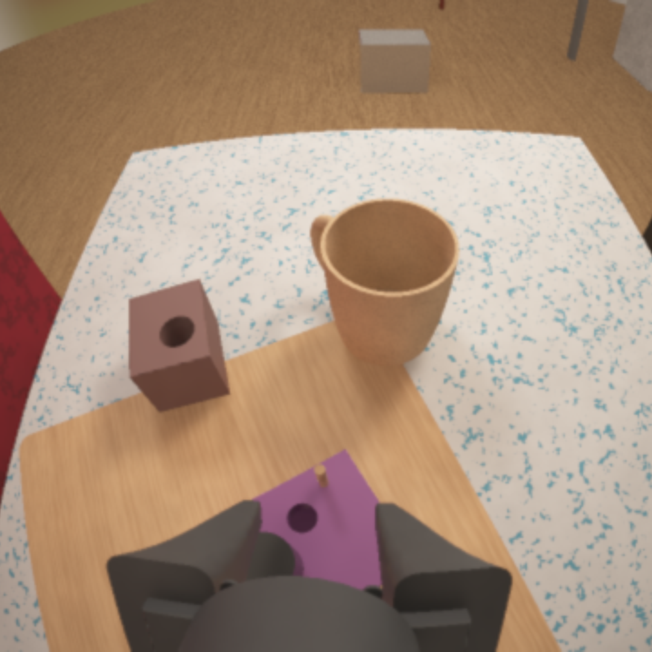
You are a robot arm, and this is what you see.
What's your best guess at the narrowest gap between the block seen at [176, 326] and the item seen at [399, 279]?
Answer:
0.079 metres
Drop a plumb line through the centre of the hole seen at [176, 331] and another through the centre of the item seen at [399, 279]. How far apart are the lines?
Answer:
0.139 metres
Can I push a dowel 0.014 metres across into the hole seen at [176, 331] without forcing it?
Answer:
yes
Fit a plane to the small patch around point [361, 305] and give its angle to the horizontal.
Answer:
89°
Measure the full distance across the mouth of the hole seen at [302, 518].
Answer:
0.018 metres
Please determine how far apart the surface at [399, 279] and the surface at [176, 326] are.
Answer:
0.165 metres
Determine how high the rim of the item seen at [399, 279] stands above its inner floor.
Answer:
0.082 metres
